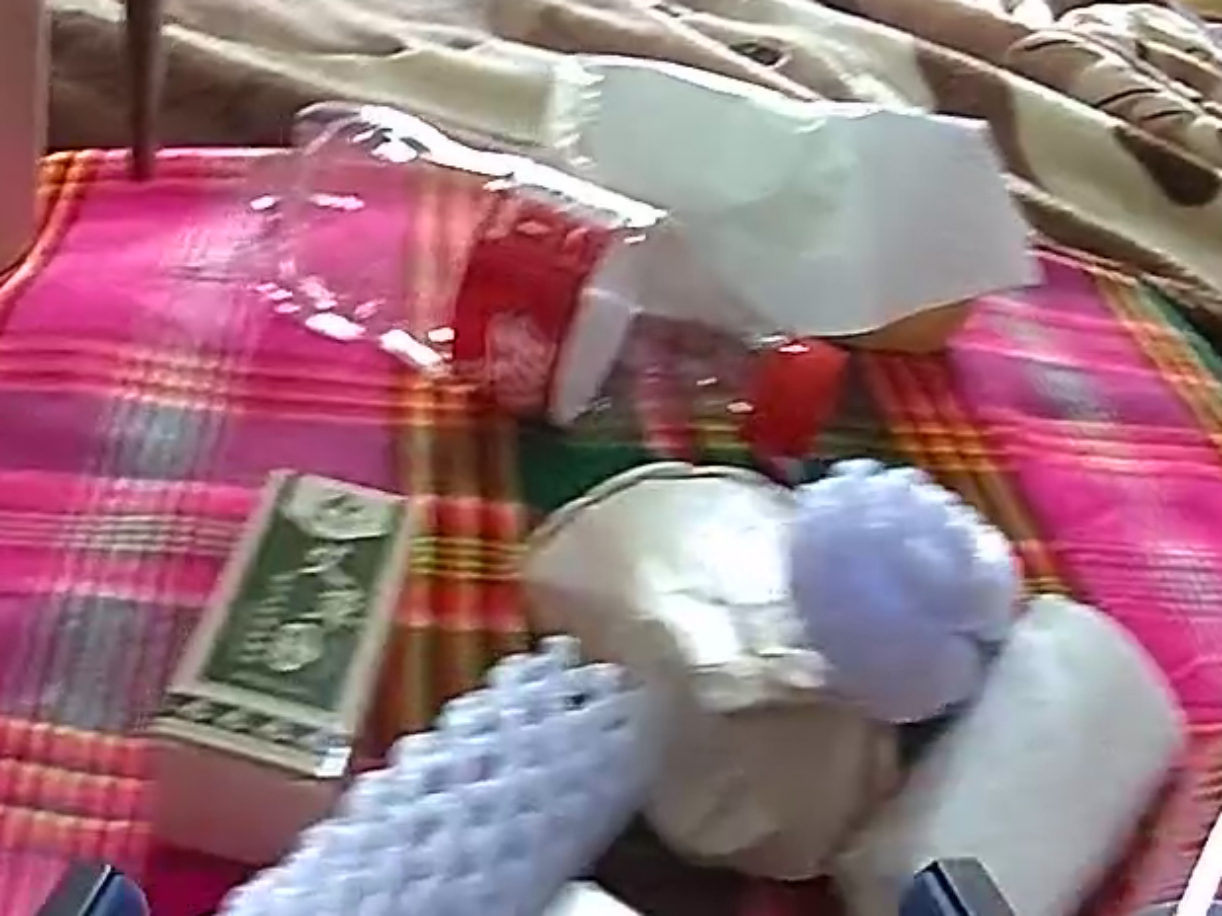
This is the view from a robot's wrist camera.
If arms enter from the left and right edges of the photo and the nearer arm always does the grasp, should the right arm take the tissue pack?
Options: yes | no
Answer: yes
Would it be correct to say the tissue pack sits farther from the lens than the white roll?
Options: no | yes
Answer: yes
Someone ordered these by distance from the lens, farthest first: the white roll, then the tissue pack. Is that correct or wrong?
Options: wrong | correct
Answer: wrong
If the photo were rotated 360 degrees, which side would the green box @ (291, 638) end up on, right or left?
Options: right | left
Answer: left
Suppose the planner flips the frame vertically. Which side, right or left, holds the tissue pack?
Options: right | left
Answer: right
